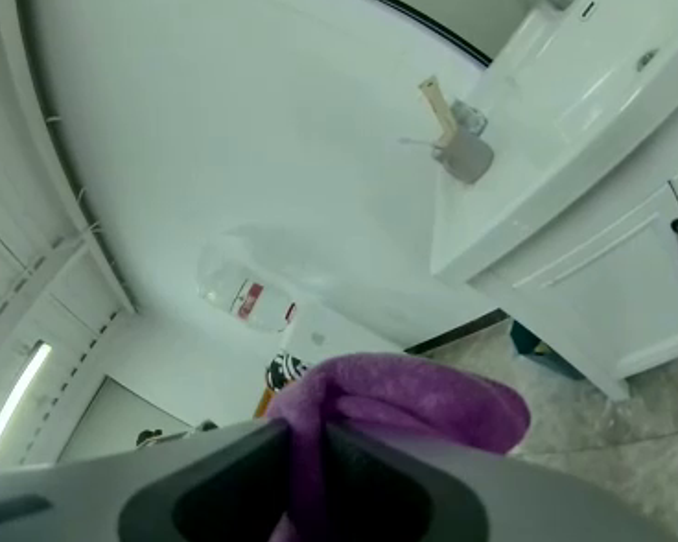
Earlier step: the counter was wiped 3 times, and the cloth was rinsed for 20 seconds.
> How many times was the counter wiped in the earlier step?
The counter was wiped 3 times.
> The spot at pixel 428,56 is it farther from camera than the spot at pixel 537,325?
yes
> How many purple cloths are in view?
There is one purple cloth.
> closer one? the spot at pixel 516,247 / the spot at pixel 198,209
The spot at pixel 516,247, it seems.
> Camera-wise, the spot at pixel 516,61 or the cloth seen at 398,404, which is closer?
It's the cloth seen at 398,404.
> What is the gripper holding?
A purple cloth
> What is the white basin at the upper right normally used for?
It is normally used for washing hands or other things with water.
